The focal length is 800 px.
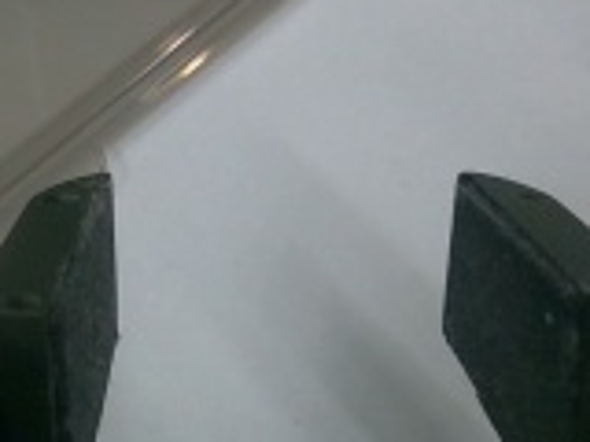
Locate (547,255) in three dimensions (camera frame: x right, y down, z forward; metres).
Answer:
(0.024, 0.003, 0.080)

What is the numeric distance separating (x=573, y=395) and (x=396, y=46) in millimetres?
114

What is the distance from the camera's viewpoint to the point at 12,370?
0.228ft

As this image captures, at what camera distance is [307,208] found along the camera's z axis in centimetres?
16.0

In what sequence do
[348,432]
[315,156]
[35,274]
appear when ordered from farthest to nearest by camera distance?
[315,156], [348,432], [35,274]

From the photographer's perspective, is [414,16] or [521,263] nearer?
[521,263]

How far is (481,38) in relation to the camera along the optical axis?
0.173 m

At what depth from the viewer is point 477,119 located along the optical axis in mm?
164

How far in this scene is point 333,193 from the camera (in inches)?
6.33

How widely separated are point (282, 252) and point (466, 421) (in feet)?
0.149

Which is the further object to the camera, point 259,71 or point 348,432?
point 259,71

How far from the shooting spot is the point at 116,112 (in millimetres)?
176

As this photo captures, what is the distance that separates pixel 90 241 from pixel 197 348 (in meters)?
0.067

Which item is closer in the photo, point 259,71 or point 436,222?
point 436,222

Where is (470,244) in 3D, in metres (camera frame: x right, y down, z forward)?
(0.020, 0.003, 0.094)

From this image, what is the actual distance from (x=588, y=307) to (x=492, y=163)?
3.52 inches

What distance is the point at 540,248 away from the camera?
0.265 feet

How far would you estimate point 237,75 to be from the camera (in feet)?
0.580

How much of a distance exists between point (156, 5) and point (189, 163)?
4.6cm

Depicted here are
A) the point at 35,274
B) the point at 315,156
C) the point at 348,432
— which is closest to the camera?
the point at 35,274

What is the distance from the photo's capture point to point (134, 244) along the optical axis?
161mm

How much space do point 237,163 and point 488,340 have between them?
8.7 centimetres

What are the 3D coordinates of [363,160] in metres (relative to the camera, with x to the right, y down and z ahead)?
(0.013, -0.012, 0.163)
